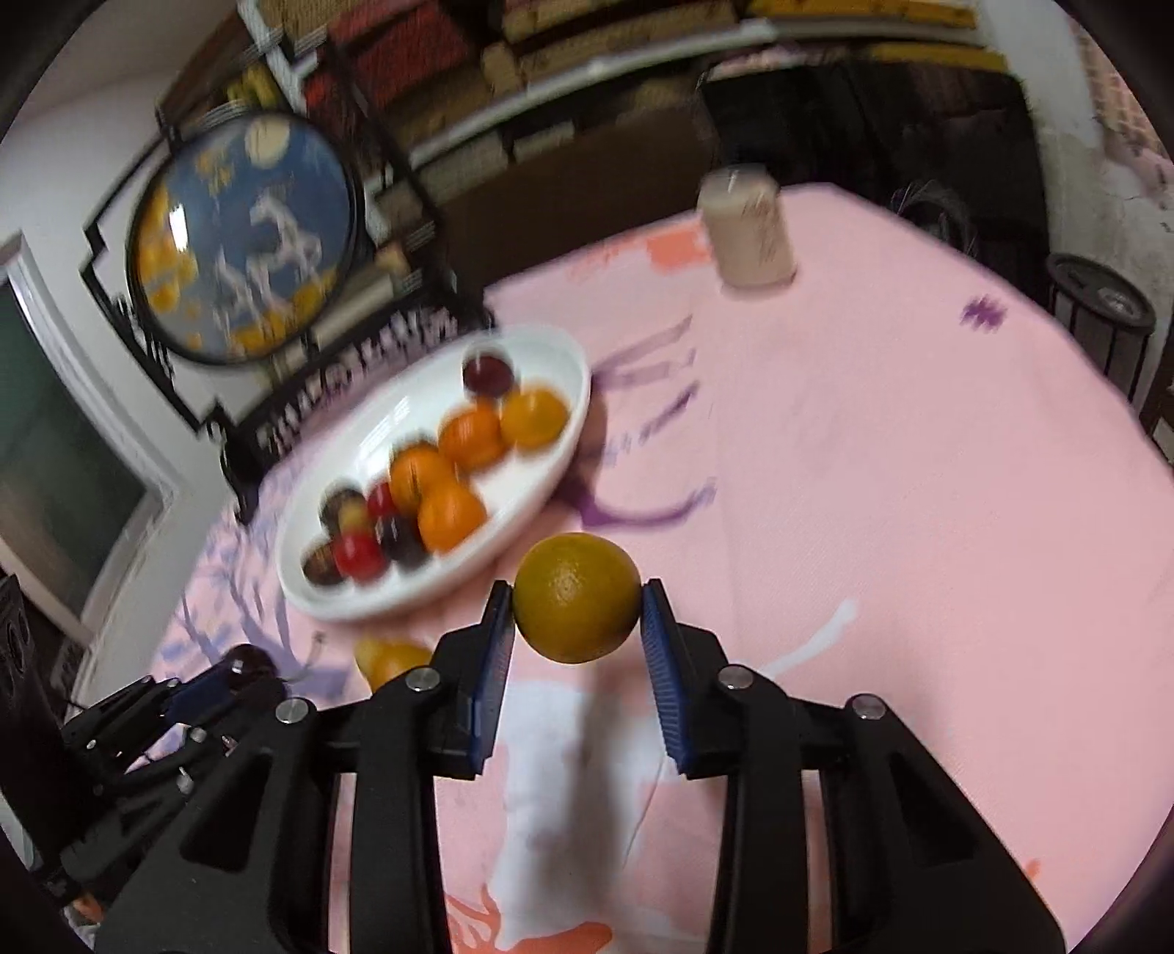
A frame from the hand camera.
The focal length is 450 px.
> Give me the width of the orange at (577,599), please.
3.4 cm.
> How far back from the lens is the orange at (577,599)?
10.9 cm.
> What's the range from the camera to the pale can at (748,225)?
27.2 cm.
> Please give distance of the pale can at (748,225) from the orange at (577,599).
29.3 cm.
